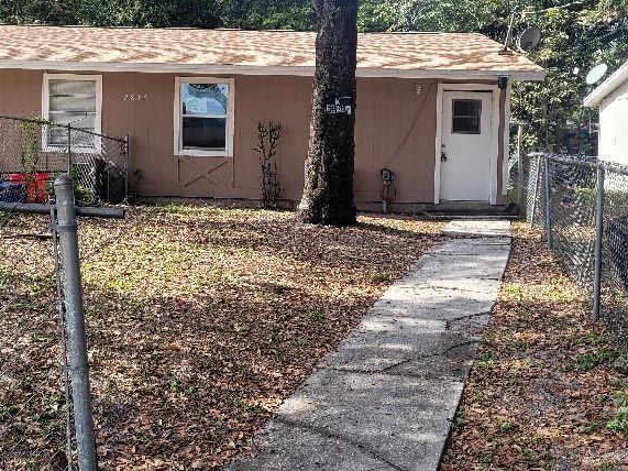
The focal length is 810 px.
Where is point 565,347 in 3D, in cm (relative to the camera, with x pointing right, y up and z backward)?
(166, -73, -550)

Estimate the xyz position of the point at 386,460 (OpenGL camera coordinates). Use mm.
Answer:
(325, -1017, -3746)

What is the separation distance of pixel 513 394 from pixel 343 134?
6260mm

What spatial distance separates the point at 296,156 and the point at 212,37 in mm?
3611

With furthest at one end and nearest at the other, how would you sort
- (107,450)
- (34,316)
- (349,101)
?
(349,101)
(34,316)
(107,450)

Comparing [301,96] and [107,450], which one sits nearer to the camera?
[107,450]

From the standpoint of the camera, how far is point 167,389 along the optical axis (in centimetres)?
457

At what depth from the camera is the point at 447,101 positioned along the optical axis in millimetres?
13947

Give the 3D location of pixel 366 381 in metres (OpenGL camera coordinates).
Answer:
(0.31, -0.86, -4.84)

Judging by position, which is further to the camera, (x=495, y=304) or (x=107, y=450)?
(x=495, y=304)

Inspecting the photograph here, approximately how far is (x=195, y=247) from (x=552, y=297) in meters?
3.93

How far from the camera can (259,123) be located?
13812 mm

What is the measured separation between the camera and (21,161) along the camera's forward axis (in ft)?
43.9

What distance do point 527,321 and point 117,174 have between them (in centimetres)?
884

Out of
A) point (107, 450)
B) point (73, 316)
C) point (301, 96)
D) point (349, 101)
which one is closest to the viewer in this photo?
point (73, 316)

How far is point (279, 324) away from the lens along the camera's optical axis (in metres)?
6.08

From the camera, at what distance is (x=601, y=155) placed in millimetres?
22547

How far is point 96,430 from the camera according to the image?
397 centimetres

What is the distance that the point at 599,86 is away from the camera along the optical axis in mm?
22780

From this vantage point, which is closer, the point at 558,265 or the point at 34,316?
the point at 34,316

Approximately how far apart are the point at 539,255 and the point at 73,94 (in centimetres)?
853

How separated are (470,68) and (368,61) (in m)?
1.69

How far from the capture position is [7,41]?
574 inches
